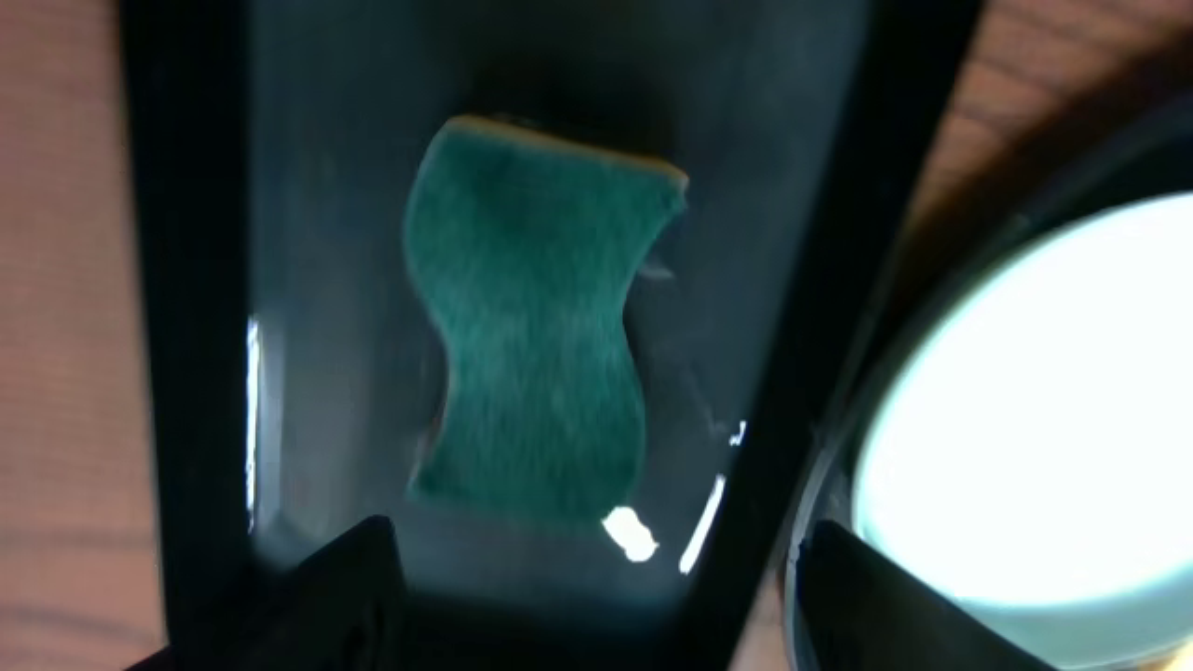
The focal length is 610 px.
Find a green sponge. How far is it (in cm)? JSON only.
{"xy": [541, 211], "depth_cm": 15.8}
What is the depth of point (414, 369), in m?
0.205
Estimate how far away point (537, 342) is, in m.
0.173
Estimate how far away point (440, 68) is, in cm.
17.1
